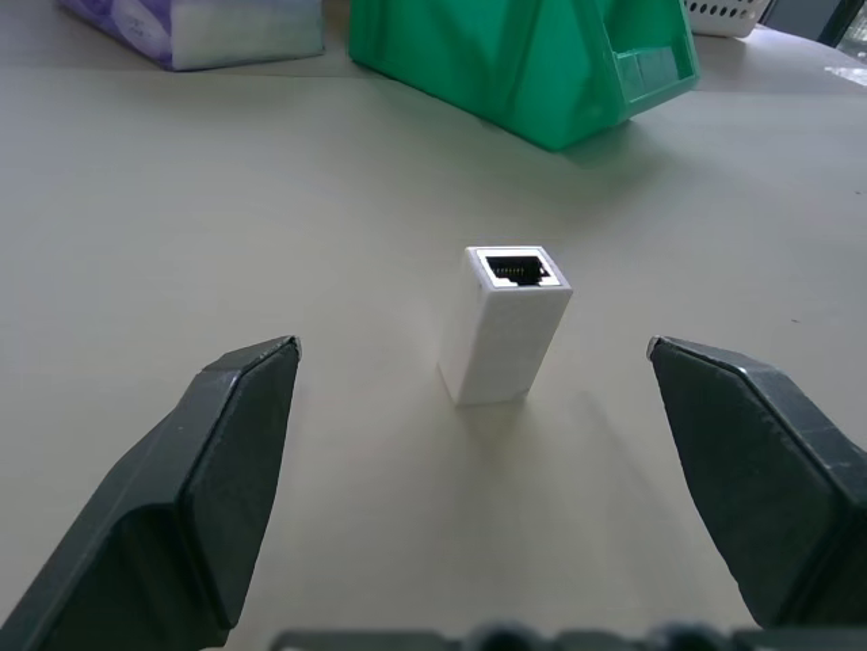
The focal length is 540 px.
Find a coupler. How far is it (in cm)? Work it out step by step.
Pixel: (504, 323)
Endpoints: (475, 404), (527, 246)
Span in pixels = √((527 − 475)² + (404 − 246)²) = 166 px
True span ≈ 3.9 cm
Distance from the camera = focal length × true span / span in pixels = 540 × 3.9 / 166 = 12.7 cm
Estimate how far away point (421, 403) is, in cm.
12.8
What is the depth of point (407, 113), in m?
0.260
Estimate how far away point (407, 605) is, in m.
0.092
